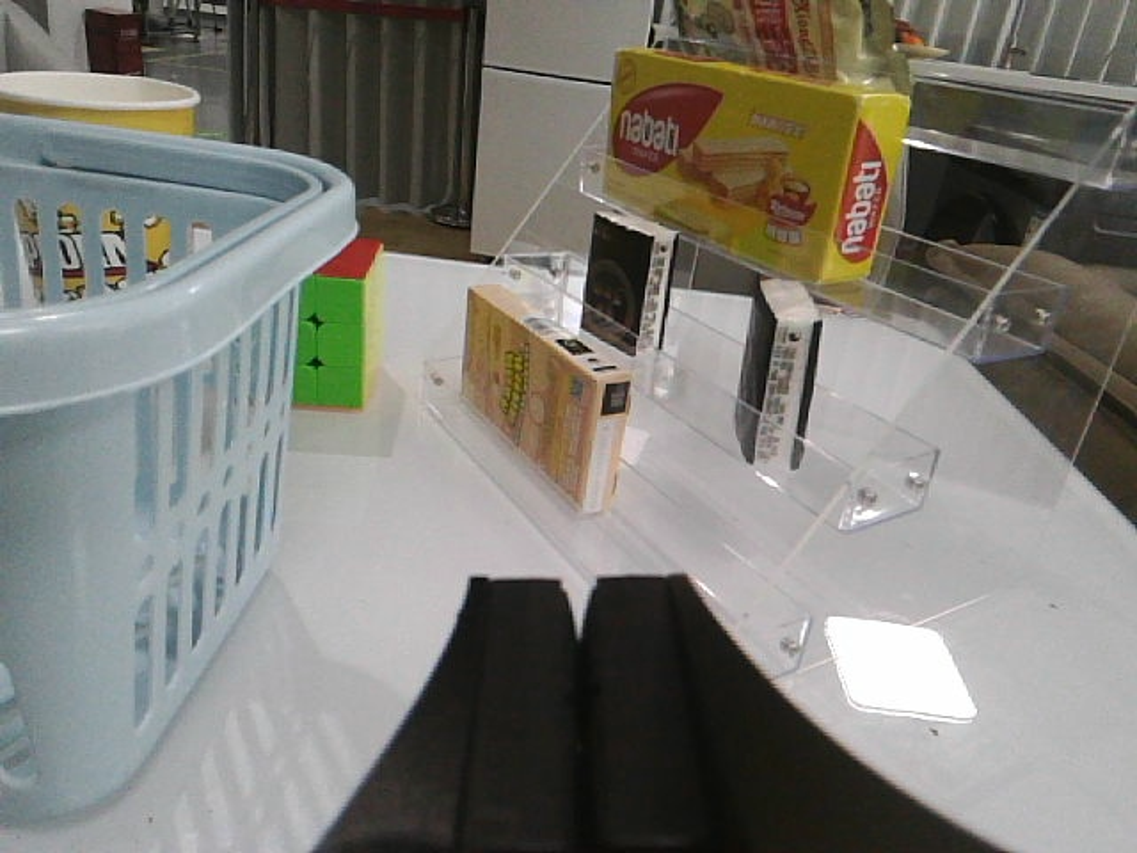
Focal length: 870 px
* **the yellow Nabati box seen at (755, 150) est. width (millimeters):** 91
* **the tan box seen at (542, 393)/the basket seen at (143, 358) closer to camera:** basket
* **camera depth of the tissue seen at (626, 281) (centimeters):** 50.1
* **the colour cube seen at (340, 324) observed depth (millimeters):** 544
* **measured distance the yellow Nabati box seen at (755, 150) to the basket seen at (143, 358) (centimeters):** 34.0
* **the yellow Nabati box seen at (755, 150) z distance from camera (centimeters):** 45.4
